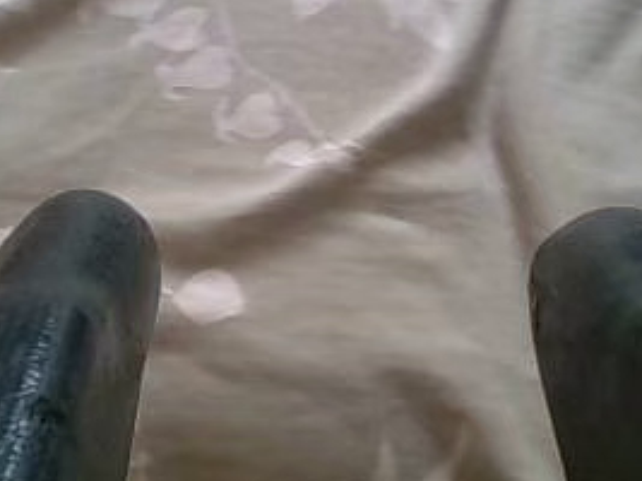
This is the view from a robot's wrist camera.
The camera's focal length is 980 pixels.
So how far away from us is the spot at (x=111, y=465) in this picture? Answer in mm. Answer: 79 mm.
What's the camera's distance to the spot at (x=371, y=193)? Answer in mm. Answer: 349 mm.
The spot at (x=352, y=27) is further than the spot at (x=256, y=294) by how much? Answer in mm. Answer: 49 mm.
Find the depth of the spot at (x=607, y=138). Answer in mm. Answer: 374 mm.
